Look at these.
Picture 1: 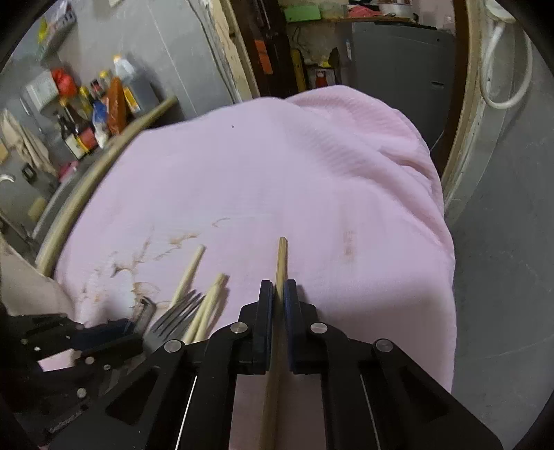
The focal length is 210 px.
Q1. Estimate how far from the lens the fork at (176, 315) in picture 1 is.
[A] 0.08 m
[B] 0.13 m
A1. B

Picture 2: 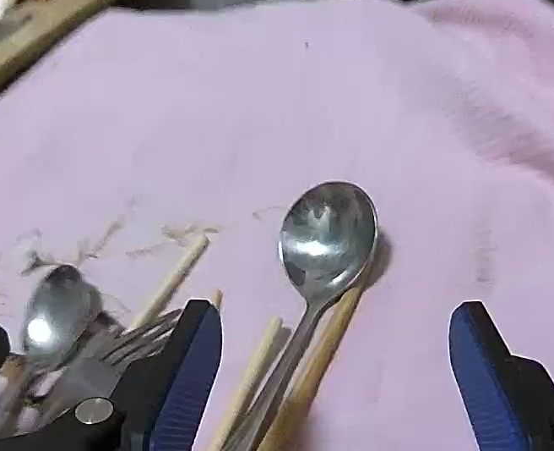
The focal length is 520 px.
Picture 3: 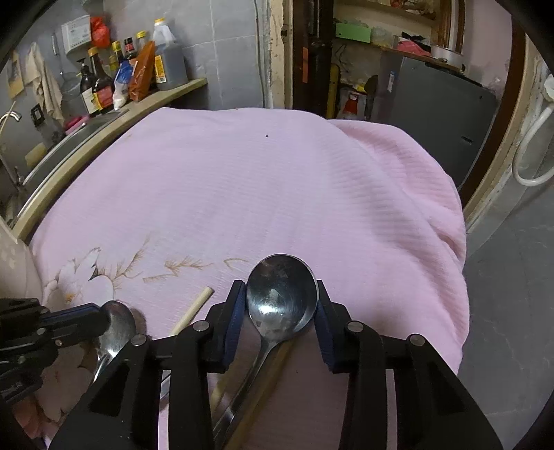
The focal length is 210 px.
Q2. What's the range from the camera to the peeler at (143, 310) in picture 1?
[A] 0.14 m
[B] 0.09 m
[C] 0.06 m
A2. A

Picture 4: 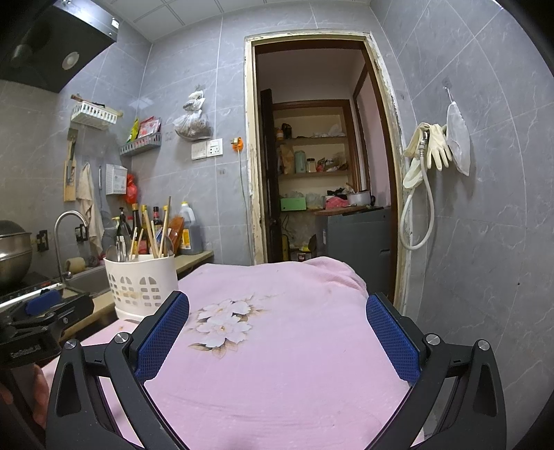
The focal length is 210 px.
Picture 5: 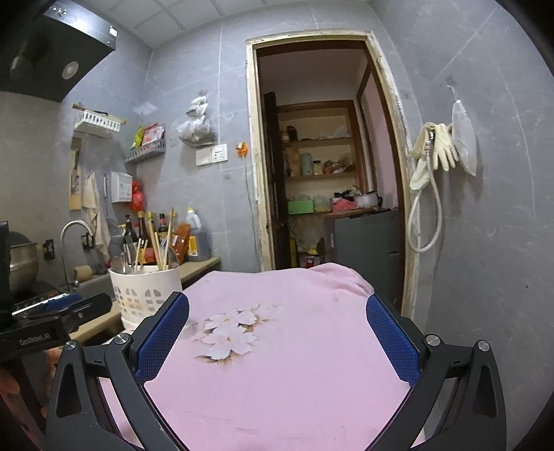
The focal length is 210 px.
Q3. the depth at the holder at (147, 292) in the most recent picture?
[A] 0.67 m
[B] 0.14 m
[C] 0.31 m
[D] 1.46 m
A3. C

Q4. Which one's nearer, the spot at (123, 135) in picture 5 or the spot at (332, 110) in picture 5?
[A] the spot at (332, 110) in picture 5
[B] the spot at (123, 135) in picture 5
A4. B

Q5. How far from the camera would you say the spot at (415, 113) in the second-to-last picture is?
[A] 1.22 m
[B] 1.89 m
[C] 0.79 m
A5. C

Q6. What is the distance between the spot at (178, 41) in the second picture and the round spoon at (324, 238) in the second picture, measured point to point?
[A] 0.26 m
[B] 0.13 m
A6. A

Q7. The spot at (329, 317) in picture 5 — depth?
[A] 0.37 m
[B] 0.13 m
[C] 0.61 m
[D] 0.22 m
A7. A

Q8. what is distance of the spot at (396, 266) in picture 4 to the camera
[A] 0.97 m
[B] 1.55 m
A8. A

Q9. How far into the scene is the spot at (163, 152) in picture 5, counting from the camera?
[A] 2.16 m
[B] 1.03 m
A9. B

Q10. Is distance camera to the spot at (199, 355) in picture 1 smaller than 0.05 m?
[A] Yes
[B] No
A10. B

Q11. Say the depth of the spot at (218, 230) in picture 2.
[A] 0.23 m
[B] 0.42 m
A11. A

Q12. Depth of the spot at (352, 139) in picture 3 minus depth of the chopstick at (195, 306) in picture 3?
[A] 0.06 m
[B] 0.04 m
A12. A

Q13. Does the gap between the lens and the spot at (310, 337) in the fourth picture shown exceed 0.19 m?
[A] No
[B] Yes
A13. B

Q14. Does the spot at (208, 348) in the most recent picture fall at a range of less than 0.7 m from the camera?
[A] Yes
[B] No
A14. A

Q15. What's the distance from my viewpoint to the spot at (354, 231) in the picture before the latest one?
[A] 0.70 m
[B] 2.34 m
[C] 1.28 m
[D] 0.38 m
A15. C

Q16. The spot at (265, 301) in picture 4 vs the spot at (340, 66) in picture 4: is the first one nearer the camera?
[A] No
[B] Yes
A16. B

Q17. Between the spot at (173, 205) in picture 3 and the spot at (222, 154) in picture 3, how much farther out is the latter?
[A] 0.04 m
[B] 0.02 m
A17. A

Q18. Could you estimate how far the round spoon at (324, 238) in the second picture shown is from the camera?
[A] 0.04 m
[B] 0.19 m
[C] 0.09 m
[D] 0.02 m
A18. B

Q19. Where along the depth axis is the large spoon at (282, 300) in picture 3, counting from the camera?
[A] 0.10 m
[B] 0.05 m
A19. A

